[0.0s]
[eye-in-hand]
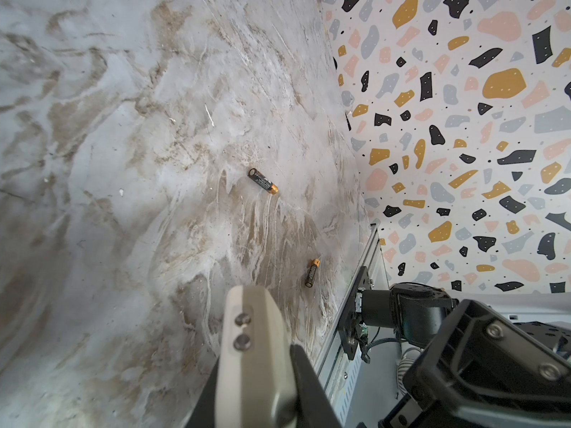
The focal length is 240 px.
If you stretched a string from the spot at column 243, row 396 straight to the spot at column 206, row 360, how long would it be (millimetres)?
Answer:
Around 148 mm
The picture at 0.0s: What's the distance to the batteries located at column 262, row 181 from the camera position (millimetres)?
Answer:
Around 266 mm
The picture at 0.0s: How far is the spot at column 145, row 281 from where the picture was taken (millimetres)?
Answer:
Around 146 mm
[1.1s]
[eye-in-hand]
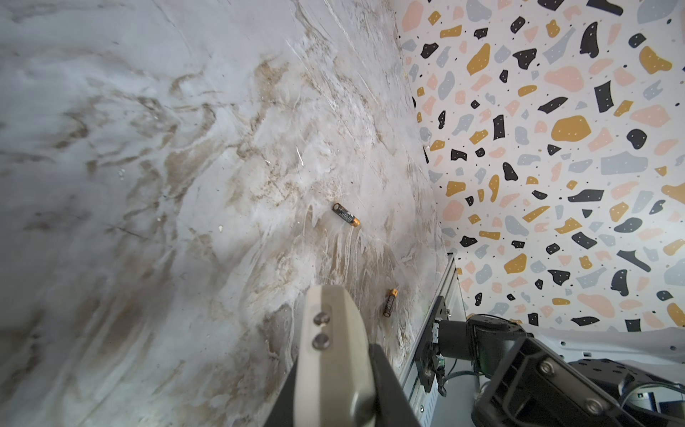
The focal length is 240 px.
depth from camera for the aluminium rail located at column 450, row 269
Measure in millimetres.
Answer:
Around 665 mm
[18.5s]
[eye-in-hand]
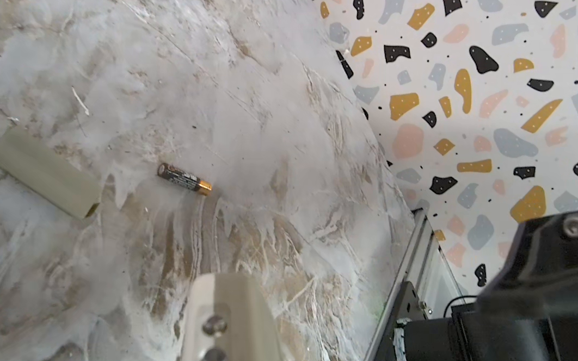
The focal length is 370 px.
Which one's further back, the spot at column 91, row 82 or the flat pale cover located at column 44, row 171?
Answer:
The spot at column 91, row 82
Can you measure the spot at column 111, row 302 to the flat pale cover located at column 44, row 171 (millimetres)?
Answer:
Around 78 mm
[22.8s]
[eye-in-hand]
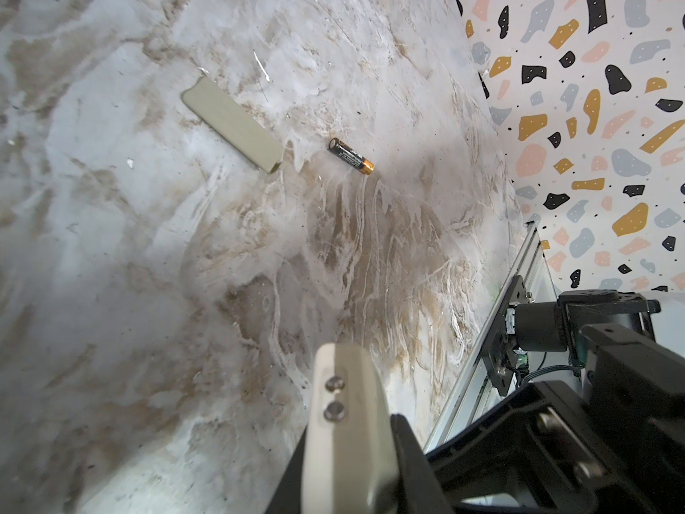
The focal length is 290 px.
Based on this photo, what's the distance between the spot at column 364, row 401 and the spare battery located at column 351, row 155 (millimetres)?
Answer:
Around 201 mm
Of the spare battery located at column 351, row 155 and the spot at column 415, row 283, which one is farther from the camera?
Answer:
The spot at column 415, row 283
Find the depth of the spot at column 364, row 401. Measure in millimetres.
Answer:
Around 68 mm
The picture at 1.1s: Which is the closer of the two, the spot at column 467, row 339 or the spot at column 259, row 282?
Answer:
The spot at column 259, row 282
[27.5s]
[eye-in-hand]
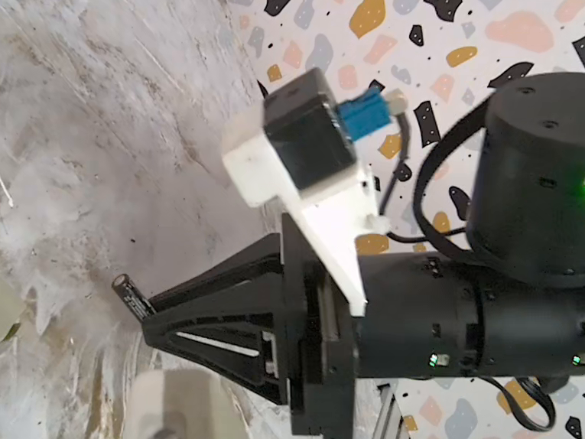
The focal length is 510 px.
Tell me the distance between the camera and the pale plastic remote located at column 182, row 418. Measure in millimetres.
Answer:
Around 75 mm
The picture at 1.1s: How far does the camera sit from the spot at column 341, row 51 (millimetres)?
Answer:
Around 347 mm
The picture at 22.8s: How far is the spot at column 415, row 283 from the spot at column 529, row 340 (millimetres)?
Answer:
Around 221 mm
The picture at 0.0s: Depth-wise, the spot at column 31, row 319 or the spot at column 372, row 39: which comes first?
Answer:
The spot at column 31, row 319
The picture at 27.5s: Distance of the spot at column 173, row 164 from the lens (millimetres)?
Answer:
Around 395 mm
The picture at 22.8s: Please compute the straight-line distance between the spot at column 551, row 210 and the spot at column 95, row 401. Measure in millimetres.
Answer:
Around 739 mm
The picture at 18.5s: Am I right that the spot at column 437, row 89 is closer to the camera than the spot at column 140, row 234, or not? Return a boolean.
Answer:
False
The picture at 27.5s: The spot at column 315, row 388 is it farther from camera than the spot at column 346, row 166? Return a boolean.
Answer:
True
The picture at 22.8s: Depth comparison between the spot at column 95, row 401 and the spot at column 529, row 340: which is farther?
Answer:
The spot at column 529, row 340
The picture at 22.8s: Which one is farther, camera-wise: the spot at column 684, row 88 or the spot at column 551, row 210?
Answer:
The spot at column 551, row 210
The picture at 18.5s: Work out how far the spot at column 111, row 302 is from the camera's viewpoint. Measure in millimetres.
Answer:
Around 196 mm
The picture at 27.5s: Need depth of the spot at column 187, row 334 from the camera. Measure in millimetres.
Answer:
Around 258 mm
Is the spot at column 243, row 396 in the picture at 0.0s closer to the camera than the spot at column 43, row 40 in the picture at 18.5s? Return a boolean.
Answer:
True
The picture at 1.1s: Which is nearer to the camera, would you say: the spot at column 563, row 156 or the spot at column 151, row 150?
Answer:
The spot at column 151, row 150
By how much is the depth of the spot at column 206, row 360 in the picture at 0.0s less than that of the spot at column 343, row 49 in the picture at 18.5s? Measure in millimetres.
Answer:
516 mm
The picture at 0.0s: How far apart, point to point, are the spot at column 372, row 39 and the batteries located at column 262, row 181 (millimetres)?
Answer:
Around 556 mm
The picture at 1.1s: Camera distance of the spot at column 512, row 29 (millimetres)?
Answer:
Around 540 mm
